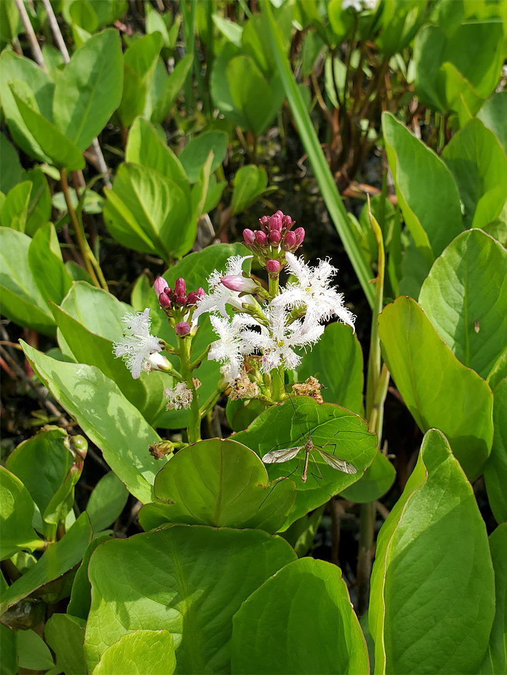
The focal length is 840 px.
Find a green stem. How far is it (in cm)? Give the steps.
Location: (192, 387)
Endpoints: (184, 337), (196, 441)
Span in the image = √((196 − 184)² + (441 − 337)²) = 105 px
Physical span ≈ 3.6 cm
Distance = focal length × physical span ÷ span in the image = 840 × 3.6 ÷ 105 = 28.8 cm
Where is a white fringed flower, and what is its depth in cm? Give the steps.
Location: (281, 339)
Endpoints: (251, 346), (323, 326)
Span in the image = √((323 − 251)² + (346 − 326)²) = 75 px
Physical span ≈ 2.5 cm
Distance = focal length × physical span ÷ span in the image = 840 × 2.5 ÷ 75 = 28.0 cm
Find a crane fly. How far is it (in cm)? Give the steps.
Location: (308, 450)
Endpoints: (266, 453), (355, 467)
Span in the image = √((355 − 266)² + (467 − 453)²) = 90 px
Physical span ≈ 3.0 cm
Distance = focal length × physical span ÷ span in the image = 840 × 3.0 ÷ 90 = 28.0 cm
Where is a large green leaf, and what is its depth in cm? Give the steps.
Location: (437, 383)
Endpoints: (388, 305), (485, 459)
Span in the image = √((485 − 388)² + (459 − 305)²) = 182 px
Physical span ≈ 6.6 cm
Distance = focal length × physical span ÷ span in the image = 840 × 6.6 ÷ 182 = 30.5 cm
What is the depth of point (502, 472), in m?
0.308
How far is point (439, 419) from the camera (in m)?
0.315
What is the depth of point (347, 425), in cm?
28.0
